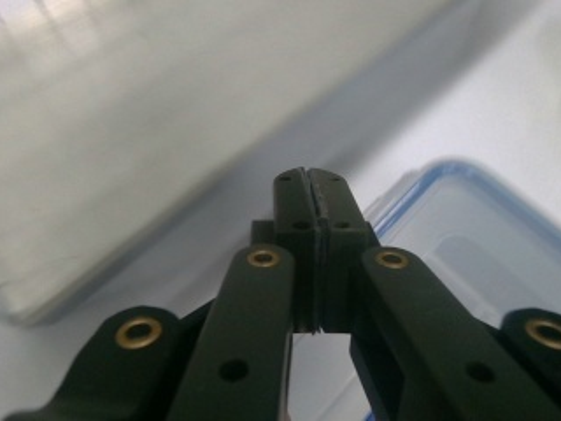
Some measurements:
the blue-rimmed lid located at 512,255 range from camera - 0.199 meters
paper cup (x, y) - no paper cup in view
